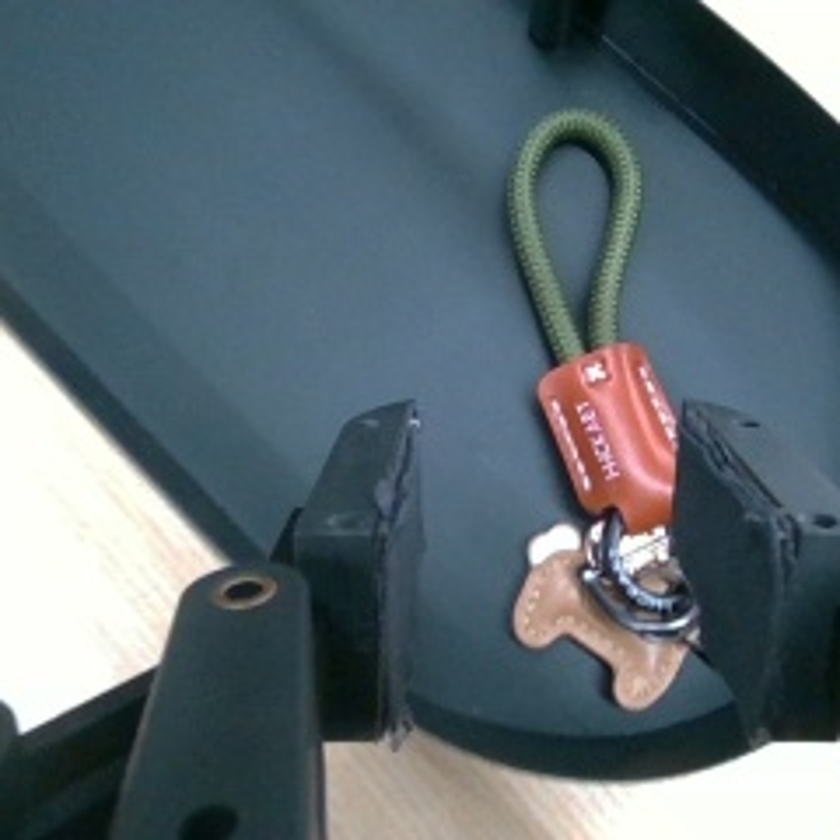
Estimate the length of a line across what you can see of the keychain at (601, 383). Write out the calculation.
Actual size: about 13.0 cm
Opposite edges: (597, 113), (606, 662)
Apparent size = sqrt((606 - 597)^2 + (662 - 113)^2) = 549 px
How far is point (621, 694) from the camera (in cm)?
16.1
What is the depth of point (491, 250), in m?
0.185
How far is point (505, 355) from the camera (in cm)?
18.0
